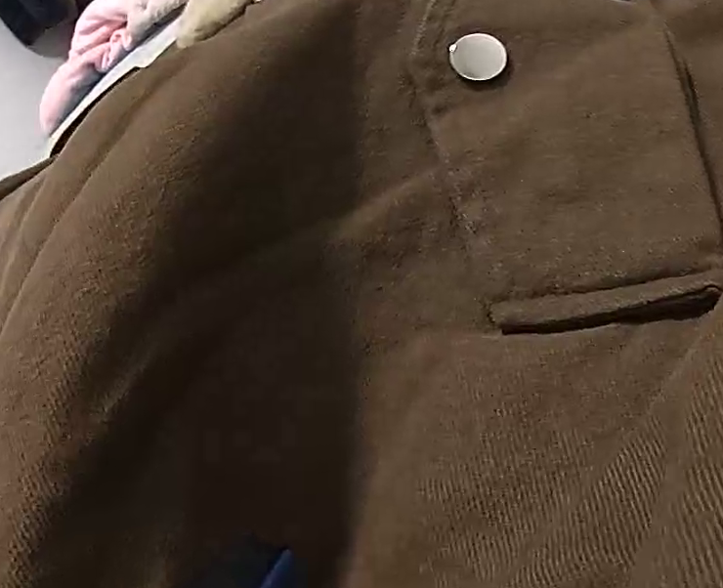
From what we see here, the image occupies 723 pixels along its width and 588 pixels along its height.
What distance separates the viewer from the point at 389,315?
0.135 meters

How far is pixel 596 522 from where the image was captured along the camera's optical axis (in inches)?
3.64

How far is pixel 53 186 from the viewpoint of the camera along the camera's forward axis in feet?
0.422

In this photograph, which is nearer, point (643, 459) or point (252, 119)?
point (643, 459)

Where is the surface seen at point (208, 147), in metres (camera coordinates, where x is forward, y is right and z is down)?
(0.124, -0.034, -0.031)

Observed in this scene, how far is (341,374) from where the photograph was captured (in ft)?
0.432

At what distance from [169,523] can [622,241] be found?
107mm

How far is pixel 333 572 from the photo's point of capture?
12.1cm

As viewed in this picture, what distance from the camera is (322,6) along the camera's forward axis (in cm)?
14.9

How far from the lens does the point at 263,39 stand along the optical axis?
138 mm

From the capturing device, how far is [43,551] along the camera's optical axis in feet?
0.291

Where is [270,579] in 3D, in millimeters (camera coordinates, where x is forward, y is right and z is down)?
(90, -17, 46)

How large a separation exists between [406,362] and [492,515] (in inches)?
1.54

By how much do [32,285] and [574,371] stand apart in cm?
11.1

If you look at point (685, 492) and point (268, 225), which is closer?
point (685, 492)

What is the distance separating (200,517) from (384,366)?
0.051 m

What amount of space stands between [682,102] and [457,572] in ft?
0.379

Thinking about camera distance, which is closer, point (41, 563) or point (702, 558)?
point (702, 558)

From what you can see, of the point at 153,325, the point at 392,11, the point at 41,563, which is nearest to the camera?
the point at 41,563

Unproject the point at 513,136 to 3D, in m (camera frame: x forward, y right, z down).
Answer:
(0.133, 0.034, -0.037)

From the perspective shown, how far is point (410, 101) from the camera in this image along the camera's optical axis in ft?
0.483

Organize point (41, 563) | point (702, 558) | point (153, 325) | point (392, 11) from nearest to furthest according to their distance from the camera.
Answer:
point (702, 558) < point (41, 563) < point (153, 325) < point (392, 11)

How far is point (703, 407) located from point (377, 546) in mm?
72
